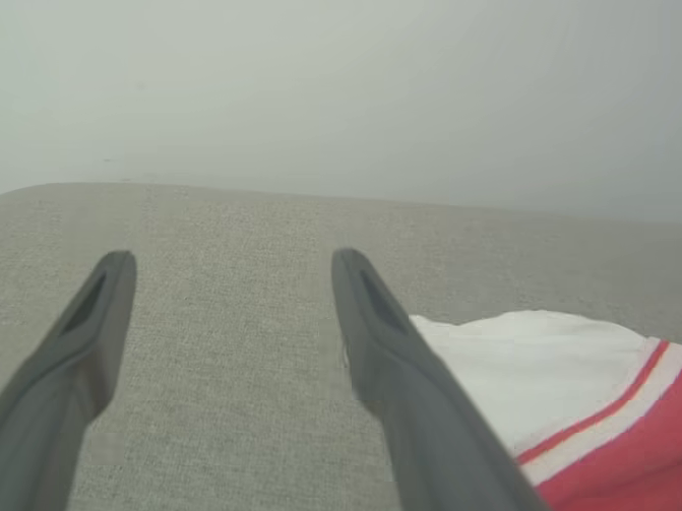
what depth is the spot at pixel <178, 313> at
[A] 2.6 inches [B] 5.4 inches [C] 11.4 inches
C
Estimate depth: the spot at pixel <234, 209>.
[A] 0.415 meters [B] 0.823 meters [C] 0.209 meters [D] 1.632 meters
A
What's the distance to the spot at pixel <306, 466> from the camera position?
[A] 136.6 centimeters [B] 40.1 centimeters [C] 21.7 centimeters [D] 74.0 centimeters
C
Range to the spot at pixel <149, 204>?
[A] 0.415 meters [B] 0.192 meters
A
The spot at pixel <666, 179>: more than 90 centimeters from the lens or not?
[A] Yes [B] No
B
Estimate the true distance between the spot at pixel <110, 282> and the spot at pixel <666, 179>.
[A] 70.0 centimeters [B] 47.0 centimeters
A
